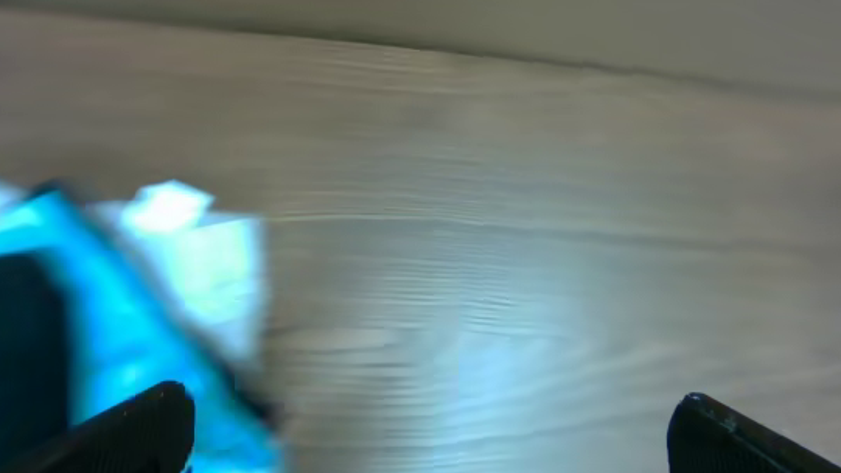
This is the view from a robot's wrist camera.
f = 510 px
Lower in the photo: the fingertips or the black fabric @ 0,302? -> the fingertips
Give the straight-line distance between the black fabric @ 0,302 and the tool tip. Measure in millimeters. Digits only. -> 293
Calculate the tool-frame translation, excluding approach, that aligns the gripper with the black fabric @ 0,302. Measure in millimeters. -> left by 235 / down by 81
